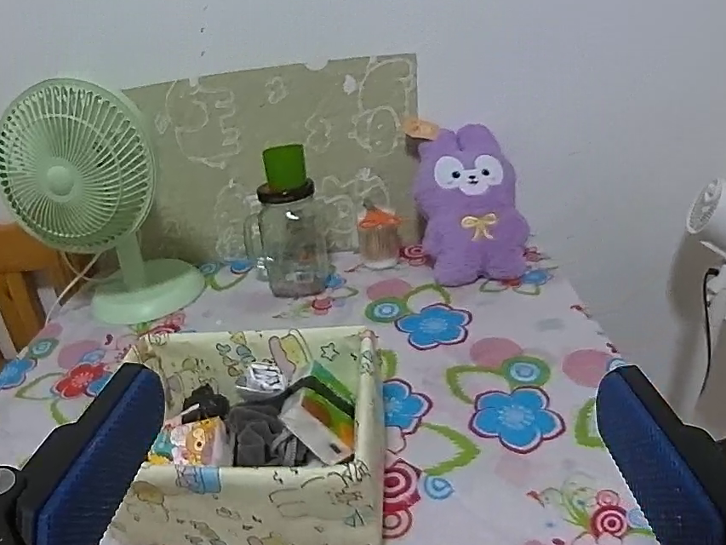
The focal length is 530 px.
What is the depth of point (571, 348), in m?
0.50
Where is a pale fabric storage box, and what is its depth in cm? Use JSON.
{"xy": [263, 514], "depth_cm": 26.8}
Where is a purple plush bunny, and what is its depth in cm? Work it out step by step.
Location: (471, 202)
Edges: (415, 207), (515, 193)
Apparent span = √((515 − 415)² + (207 − 193)²) = 101 px
Physical span ≈ 13.5 cm
Depth = focal length × physical span / apparent span = 530 × 13.5 / 101 = 70.8 cm
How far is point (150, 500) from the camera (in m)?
0.27
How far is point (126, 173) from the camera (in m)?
0.54
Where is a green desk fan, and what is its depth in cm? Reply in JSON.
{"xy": [77, 180], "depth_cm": 51.9}
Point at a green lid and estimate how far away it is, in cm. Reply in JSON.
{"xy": [284, 168], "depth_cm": 62.8}
